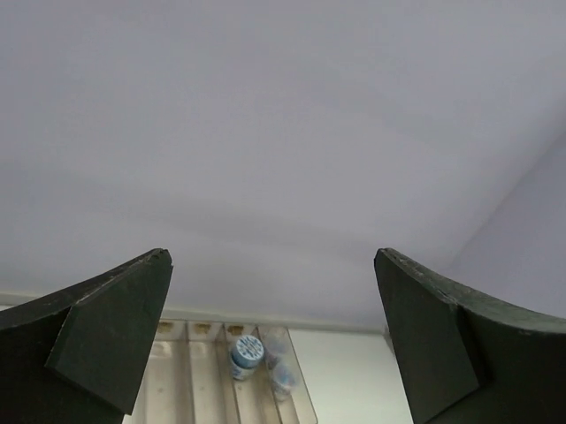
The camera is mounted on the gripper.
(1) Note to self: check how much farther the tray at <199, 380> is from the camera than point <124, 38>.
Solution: 0.198 m.
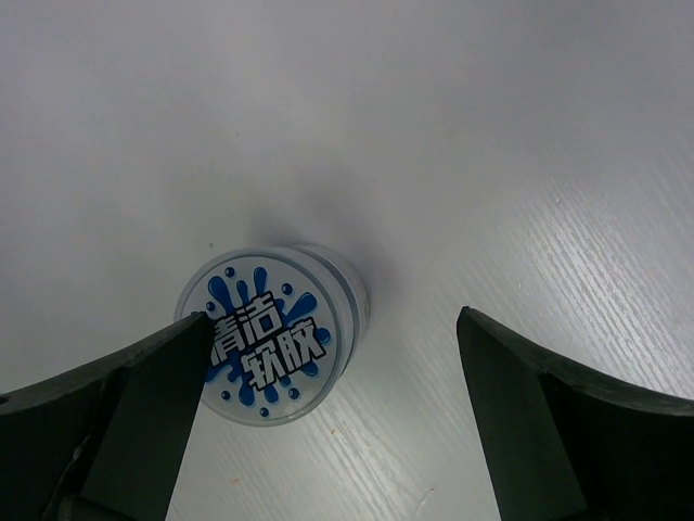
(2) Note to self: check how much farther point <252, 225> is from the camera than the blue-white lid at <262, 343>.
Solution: 0.070 m.
